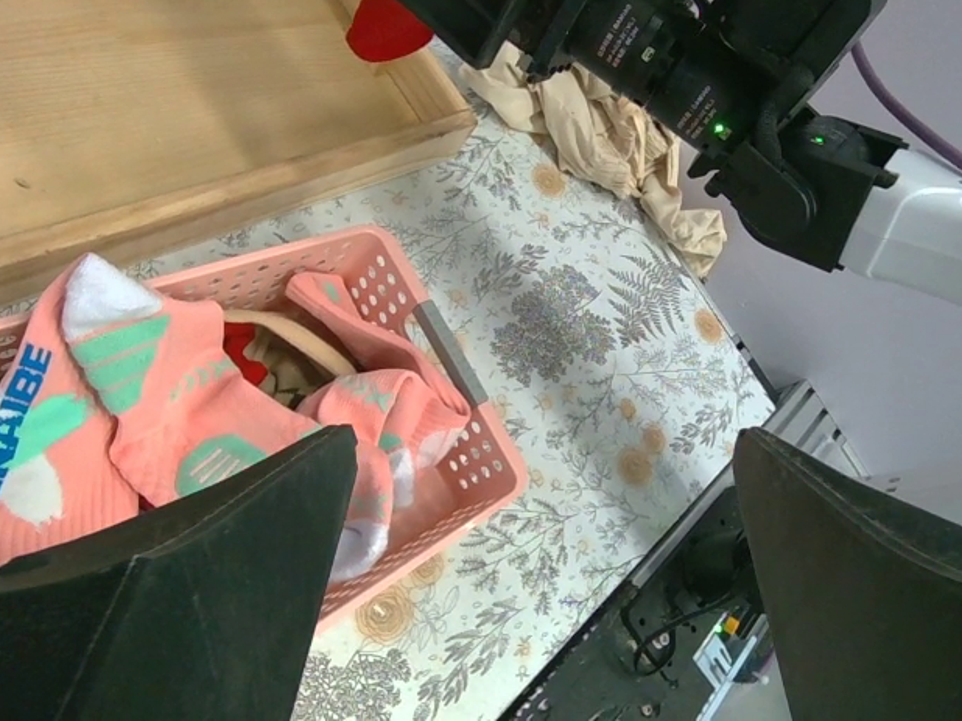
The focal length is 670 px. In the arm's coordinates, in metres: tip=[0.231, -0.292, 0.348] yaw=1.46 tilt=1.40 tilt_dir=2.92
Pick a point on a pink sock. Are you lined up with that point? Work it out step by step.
Pink sock: pixel (41, 494)
Going straight down, the gripper lands at: (241, 610)
Error right in the image ≈ -0.111 m
Error up in the image ≈ 0.037 m
Image right, in the arm's axes = (cos(yaw), sin(yaw)) = (cos(1.46), sin(1.46)) = (0.111, 0.994)
Image up, in the arm's axes = (-sin(yaw), cos(yaw)) = (-0.994, 0.111)
Move = error right · image right + error up · image up = -0.111 · (0.111, 0.994) + 0.037 · (-0.994, 0.111) = (-0.049, -0.106) m
New position = tip + move = (0.231, -0.292) + (-0.049, -0.106) = (0.182, -0.398) m
Length of the move = √((-0.049)² + (-0.106)²) = 0.117 m
Lined up (within 0.02 m)? 0.117 ≥ 0.02, so no
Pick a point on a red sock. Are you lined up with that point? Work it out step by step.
Red sock: pixel (389, 35)
Going straight down, the gripper lands at: (241, 610)
Error right in the image ≈ -0.018 m, ignoring height (the point only appears right of the landing spot because of the viewpoint)
Error up in the image ≈ 0.302 m
Image right, in the arm's axes = (cos(yaw), sin(yaw)) = (cos(1.46), sin(1.46)) = (0.111, 0.994)
Image up, in the arm's axes = (-sin(yaw), cos(yaw)) = (-0.994, 0.111)
Move = error right · image right + error up · image up = -0.018 · (0.111, 0.994) + 0.302 · (-0.994, 0.111) = (-0.302, 0.016) m
New position = tip + move = (0.231, -0.292) + (-0.302, 0.016) = (-0.071, -0.276) m
Length of the move = √((-0.302)² + 0.016²) = 0.302 m
Lined up (within 0.02 m)? 0.302 ≥ 0.02, so no
